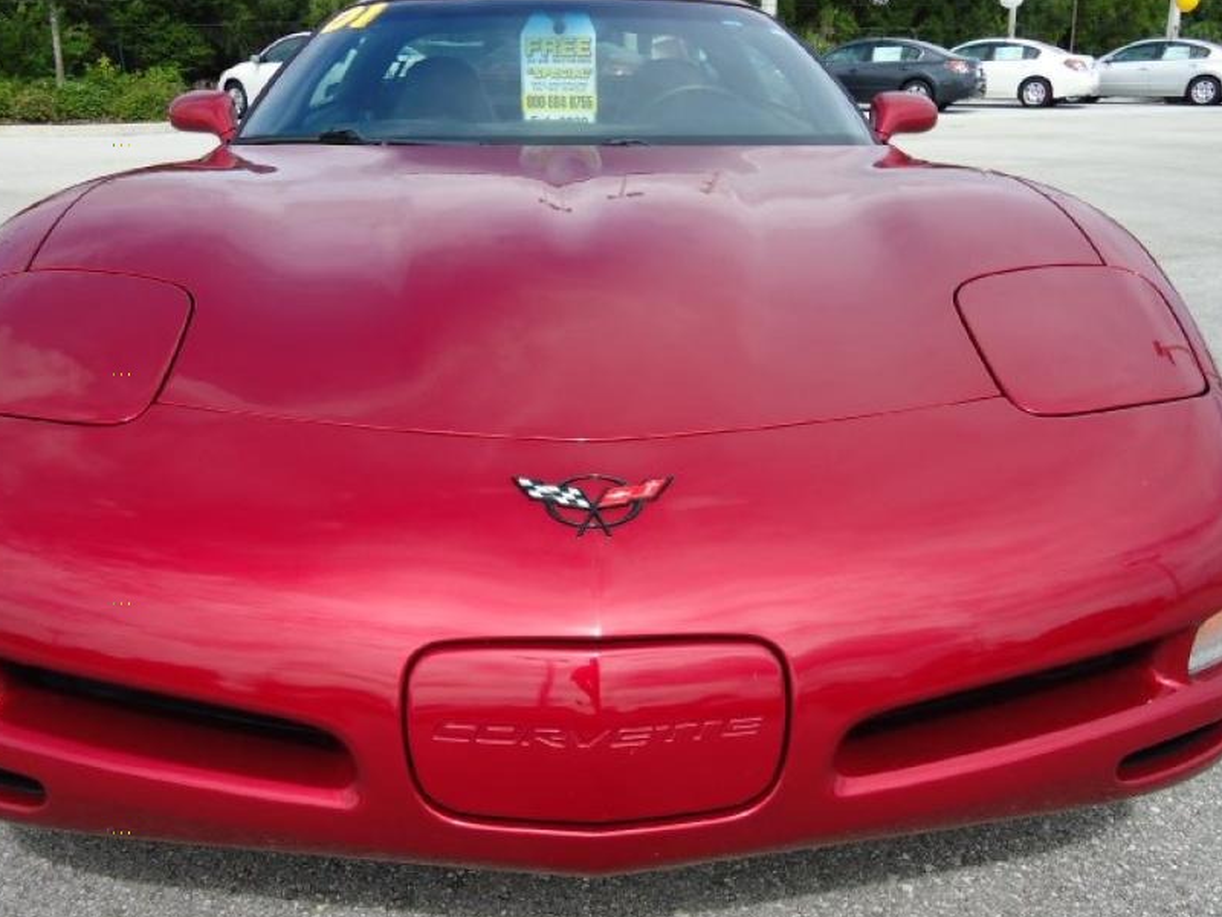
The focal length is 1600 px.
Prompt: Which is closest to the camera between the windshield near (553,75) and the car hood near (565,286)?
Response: Going with the car hood.

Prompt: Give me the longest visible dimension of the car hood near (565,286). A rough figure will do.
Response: My estimate is 1.5 m.

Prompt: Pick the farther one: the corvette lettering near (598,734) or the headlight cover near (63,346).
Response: The headlight cover, I'd say.

